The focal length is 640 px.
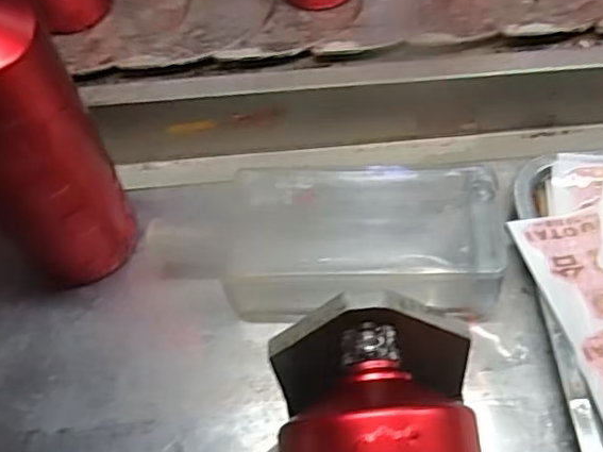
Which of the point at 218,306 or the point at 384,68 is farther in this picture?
the point at 384,68

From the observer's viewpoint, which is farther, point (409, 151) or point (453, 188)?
point (409, 151)

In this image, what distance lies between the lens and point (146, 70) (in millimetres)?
533

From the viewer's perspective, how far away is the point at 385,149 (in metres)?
0.540

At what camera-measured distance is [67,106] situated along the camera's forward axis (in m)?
0.373

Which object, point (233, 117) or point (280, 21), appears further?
point (280, 21)

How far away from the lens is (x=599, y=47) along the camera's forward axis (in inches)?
19.43

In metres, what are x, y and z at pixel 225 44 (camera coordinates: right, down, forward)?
(-0.061, -0.150, 0.542)

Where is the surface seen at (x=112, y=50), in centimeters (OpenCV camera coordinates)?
(-15.6, -14.7, 55.9)

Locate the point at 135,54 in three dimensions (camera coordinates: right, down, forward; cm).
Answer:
(-13.5, -14.1, 55.0)

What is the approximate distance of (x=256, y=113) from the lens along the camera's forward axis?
502mm

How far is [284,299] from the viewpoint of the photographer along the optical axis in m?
0.389

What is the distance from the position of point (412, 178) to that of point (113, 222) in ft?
0.661

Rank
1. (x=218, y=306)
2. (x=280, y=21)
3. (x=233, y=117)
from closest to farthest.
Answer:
(x=218, y=306), (x=233, y=117), (x=280, y=21)

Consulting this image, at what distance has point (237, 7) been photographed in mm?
579

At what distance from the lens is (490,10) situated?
53.5 centimetres

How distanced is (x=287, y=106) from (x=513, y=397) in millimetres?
271

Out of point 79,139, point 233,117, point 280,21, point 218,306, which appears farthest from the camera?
point 280,21

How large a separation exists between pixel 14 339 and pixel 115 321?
0.066m

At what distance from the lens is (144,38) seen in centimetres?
56.6

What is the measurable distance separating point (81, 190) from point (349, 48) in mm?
245

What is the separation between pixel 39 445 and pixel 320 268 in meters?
0.196

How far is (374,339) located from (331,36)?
1.091 ft
